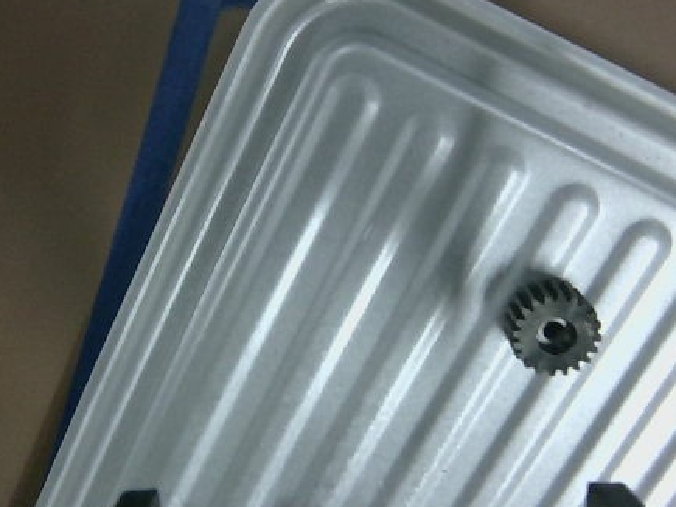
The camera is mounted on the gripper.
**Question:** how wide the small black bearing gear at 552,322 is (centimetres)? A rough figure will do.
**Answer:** 2

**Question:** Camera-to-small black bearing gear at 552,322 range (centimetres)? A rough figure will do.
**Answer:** 18

